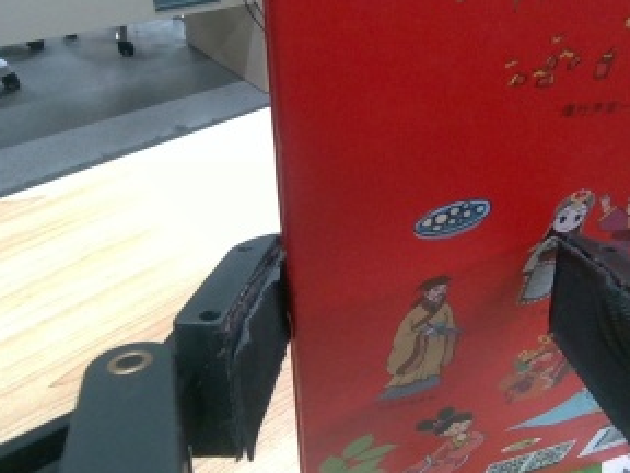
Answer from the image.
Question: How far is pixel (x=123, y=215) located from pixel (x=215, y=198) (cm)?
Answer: 6.8 cm

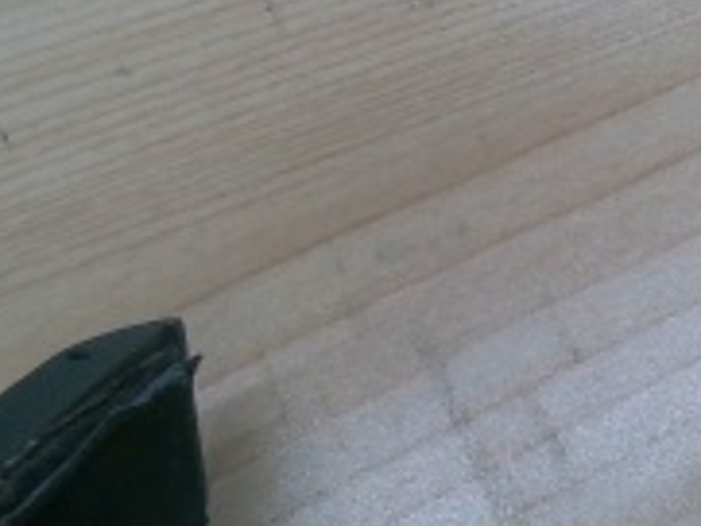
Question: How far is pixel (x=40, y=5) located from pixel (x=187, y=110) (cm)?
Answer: 3.4 cm

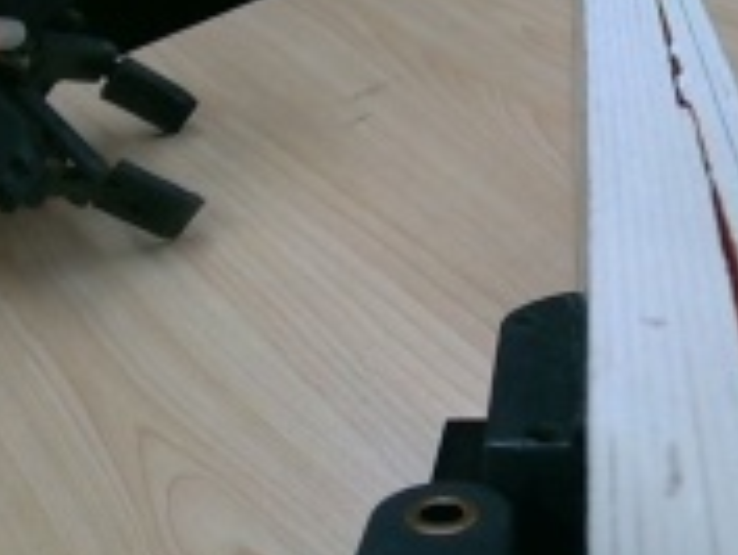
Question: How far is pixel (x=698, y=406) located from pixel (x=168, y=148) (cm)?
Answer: 44.3 cm

